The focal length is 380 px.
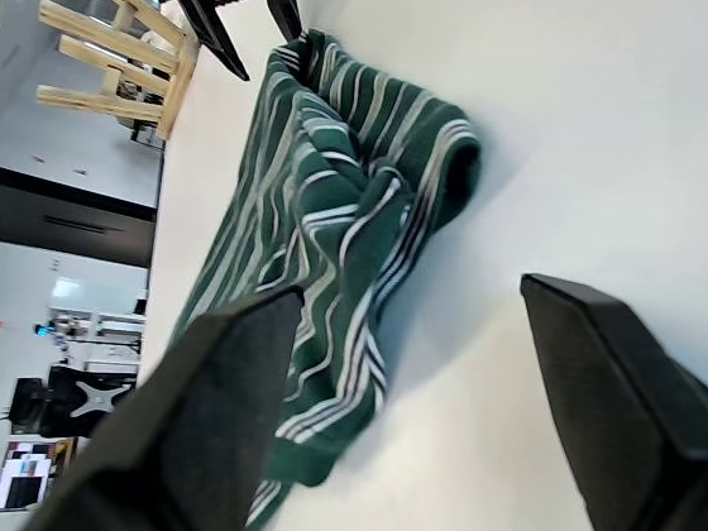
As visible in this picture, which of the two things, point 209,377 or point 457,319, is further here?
point 457,319

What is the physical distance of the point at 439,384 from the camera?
11.7 cm

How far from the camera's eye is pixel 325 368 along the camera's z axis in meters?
0.146

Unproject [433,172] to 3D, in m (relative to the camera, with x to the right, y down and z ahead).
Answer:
(0.027, -0.031, 0.128)

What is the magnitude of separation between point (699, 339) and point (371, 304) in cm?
8.8

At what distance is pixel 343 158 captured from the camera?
0.494 feet

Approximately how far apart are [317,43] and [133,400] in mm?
271

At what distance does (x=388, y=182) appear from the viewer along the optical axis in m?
0.124

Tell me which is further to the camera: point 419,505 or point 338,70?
point 338,70

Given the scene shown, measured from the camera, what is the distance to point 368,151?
169mm

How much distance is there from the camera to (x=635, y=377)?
0.174ft

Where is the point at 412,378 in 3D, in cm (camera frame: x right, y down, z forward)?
(2.0, 3.9, 12.9)

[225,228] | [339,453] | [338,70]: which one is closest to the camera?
[339,453]

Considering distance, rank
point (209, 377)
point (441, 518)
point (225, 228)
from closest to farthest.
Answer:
point (209, 377) < point (441, 518) < point (225, 228)

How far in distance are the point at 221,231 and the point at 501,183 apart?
0.280 m

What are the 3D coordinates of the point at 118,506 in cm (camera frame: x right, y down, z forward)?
(-2.9, 3.0, 5.0)

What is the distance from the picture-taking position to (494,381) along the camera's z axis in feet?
0.332

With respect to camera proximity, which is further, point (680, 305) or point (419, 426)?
point (419, 426)

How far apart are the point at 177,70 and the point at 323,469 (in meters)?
0.798

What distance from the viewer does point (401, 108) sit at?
164 mm

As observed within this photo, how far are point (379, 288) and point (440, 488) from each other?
0.065m

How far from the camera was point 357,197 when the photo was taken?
14.4 centimetres

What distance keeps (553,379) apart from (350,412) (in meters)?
0.081
